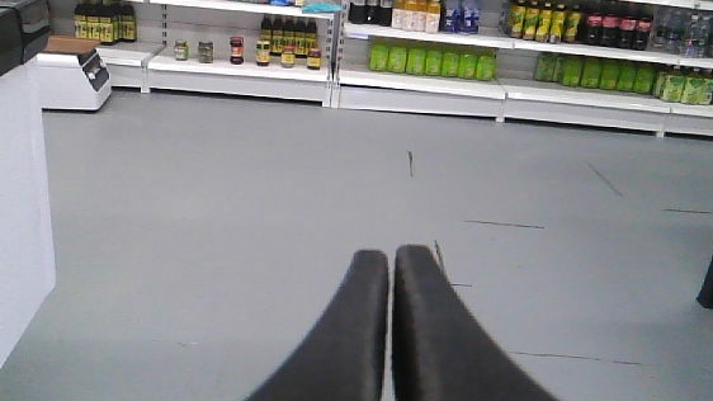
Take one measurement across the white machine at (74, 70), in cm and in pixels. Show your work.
Real size: about 32.0 cm
Endpoints: (72, 110), (76, 40)
Size in pixels = sqrt((76 - 72)^2 + (110 - 40)^2) = 70 px
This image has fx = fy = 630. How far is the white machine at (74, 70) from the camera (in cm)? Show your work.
Distance from the camera = focal length * real size / size in pixels = 630 * 32.0 / 70 = 288.0 cm
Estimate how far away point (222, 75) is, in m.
3.117
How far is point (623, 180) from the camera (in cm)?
274.0
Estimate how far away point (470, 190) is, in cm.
244.8
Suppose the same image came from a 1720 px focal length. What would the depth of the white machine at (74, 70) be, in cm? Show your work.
Distance from the camera = focal length * real size / size in pixels = 1720 * 32.0 / 70 = 786.3 cm
